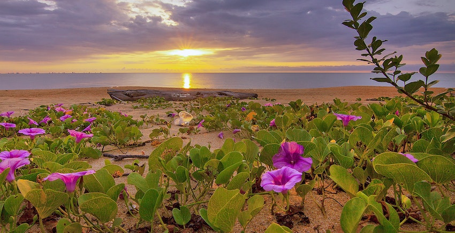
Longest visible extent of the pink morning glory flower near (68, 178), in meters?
Approx. 0.063 meters
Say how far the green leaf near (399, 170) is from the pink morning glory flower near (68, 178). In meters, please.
Approx. 0.385 meters
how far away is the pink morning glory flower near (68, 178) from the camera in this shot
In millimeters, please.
Approx. 425 millimeters
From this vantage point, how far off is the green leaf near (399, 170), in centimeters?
Approx. 37.9 centimeters
